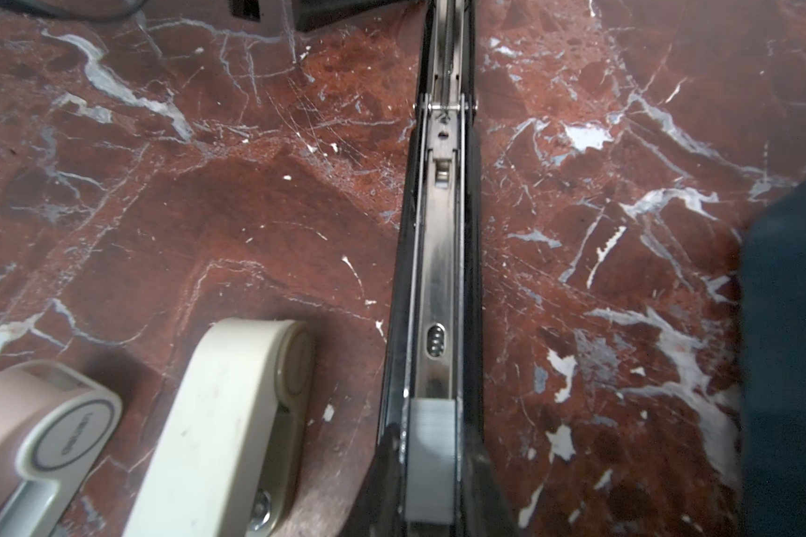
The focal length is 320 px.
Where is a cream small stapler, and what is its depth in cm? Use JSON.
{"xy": [220, 483], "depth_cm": 7.8}
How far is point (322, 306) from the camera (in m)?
0.128
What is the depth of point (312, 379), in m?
0.119
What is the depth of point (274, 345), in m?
0.096
